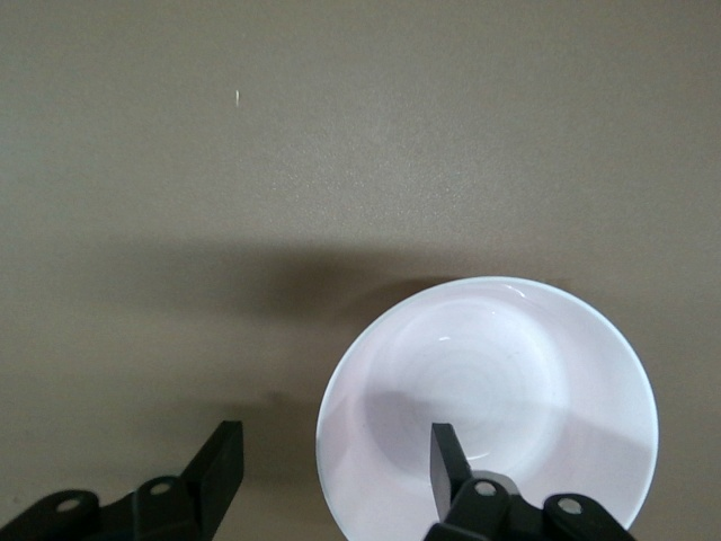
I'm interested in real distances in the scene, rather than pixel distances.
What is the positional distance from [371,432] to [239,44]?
17.4 centimetres

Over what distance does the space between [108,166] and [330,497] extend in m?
0.160

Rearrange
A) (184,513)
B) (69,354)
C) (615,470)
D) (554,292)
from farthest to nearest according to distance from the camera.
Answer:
(69,354), (615,470), (554,292), (184,513)

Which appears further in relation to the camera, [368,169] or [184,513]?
[368,169]

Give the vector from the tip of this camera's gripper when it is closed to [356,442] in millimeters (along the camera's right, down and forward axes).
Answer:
(7, 9, 22)

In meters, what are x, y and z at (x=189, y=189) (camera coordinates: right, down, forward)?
(-0.073, -0.036, 0.183)

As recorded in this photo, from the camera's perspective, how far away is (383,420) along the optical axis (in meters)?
0.194

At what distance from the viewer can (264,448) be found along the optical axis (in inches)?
7.73

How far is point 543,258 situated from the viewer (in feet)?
0.614

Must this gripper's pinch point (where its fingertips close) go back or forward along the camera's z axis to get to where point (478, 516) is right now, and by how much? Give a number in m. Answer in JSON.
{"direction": "back", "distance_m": 0.065}

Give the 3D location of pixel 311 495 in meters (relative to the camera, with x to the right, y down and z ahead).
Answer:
(-0.024, 0.101, 0.200)

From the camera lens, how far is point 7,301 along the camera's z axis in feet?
0.616

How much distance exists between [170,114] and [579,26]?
17.2 centimetres

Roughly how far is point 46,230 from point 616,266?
0.245m

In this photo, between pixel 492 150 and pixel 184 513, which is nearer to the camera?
pixel 184 513

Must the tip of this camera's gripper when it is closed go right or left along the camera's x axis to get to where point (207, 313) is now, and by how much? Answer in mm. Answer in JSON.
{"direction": "left", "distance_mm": 57}

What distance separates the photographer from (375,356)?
18.9cm

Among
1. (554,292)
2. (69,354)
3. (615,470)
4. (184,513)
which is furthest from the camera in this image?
(69,354)

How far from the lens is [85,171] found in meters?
0.182

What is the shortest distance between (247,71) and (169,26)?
0.036 m

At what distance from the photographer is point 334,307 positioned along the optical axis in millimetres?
190

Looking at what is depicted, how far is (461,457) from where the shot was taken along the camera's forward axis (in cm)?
12.9

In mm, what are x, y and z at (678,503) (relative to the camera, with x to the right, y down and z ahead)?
(146, 106, 201)

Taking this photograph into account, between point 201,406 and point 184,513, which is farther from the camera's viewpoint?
point 201,406

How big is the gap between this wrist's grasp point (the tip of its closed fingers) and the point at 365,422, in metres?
0.032

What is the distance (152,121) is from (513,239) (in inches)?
6.26

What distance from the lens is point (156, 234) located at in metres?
0.185
